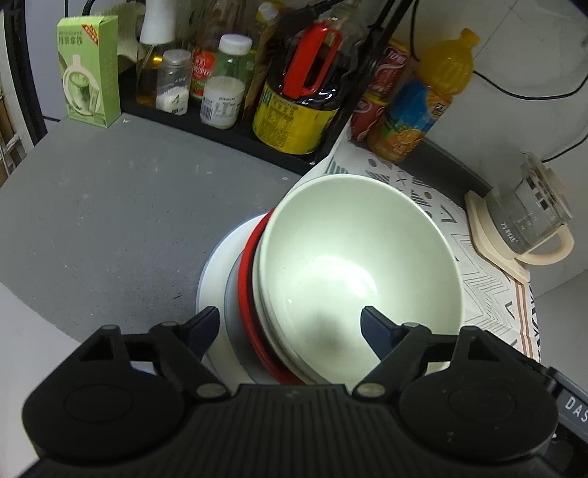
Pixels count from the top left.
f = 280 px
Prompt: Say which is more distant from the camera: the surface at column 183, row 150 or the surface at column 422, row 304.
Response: the surface at column 183, row 150

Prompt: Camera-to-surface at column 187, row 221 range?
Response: 11.0 inches

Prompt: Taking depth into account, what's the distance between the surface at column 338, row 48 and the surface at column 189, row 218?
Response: 9.6 inches

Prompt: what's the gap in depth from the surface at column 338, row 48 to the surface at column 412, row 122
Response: 5.3 inches

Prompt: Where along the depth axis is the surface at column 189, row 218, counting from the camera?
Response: 11.1 inches

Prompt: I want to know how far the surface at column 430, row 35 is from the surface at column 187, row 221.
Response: 17.6 inches

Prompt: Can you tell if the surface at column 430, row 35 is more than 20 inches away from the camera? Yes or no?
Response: no

